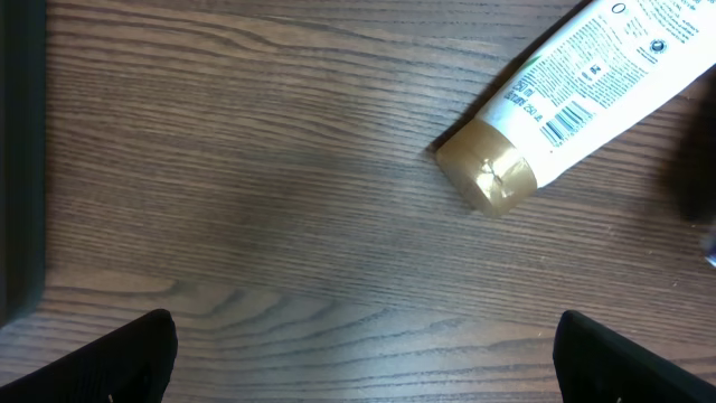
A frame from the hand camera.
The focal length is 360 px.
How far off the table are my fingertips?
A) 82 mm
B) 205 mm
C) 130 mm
C
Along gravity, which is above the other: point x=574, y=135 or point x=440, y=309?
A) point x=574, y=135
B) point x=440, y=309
A
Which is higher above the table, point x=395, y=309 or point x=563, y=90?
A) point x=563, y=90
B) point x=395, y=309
A
